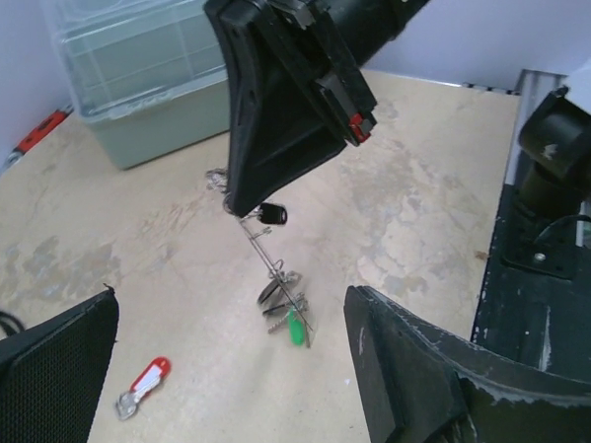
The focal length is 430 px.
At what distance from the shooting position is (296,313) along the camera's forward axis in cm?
45.8

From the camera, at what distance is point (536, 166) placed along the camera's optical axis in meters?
0.483

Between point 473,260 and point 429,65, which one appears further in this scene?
point 429,65

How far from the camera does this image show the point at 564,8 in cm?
62.4

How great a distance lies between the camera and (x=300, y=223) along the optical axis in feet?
1.782

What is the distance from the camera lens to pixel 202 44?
0.540 meters

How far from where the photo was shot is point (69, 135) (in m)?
0.687

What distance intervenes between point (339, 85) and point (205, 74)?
398 millimetres

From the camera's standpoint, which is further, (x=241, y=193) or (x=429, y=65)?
(x=429, y=65)

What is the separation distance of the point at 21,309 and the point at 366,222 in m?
0.433

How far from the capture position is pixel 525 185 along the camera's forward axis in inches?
19.98

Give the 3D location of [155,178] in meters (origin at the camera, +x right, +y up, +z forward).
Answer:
(-0.207, 0.064, 0.610)

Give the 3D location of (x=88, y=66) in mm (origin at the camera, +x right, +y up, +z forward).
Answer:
(-251, 187, 491)

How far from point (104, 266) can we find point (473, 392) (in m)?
0.519

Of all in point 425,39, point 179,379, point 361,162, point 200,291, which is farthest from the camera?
point 425,39

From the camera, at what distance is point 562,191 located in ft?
1.521

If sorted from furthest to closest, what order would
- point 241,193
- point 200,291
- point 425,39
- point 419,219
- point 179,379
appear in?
point 425,39, point 419,219, point 200,291, point 179,379, point 241,193

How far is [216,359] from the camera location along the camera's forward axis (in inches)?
17.02

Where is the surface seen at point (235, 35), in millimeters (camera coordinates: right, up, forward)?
(-29, 88, 199)

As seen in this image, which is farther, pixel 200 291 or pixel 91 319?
pixel 200 291

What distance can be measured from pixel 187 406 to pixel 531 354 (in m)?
0.335

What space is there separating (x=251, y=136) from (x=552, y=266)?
0.399 meters

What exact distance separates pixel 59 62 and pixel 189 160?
21.4 centimetres
